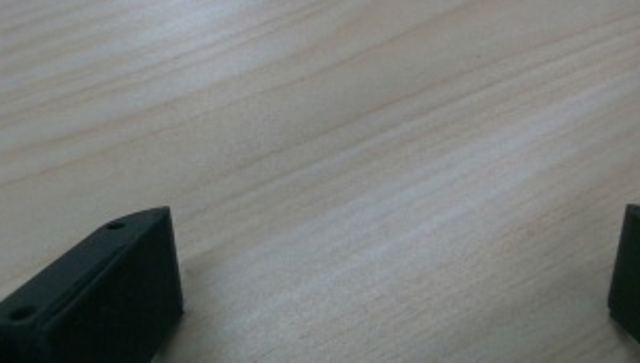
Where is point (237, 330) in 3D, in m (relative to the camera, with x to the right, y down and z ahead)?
(-0.016, 0.030, 0.093)

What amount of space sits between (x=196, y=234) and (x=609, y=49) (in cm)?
12.2

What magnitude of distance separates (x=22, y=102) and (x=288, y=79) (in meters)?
0.068

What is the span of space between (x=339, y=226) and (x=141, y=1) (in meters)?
0.094

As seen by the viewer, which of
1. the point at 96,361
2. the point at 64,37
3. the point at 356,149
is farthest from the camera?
the point at 64,37

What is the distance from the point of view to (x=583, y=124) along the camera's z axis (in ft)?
0.371

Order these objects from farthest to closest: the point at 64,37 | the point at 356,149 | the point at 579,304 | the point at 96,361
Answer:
the point at 64,37 > the point at 356,149 > the point at 579,304 > the point at 96,361

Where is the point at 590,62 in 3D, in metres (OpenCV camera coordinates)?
(0.075, -0.033, 0.123)

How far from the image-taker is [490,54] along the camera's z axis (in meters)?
0.126

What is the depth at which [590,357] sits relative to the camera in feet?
0.283

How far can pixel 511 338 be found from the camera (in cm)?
8.9

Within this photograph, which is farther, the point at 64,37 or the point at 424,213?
the point at 64,37

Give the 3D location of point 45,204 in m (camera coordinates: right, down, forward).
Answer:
(-0.062, 0.005, 0.109)

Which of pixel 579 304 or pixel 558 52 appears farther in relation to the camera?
pixel 558 52

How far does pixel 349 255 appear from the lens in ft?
0.326

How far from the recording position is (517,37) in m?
0.129

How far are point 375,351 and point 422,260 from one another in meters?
0.022

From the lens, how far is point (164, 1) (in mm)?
141

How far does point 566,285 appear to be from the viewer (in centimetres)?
9.3

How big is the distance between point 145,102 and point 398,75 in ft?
0.218

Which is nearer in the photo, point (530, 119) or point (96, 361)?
point (96, 361)

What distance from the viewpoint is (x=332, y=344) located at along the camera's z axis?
0.091 metres
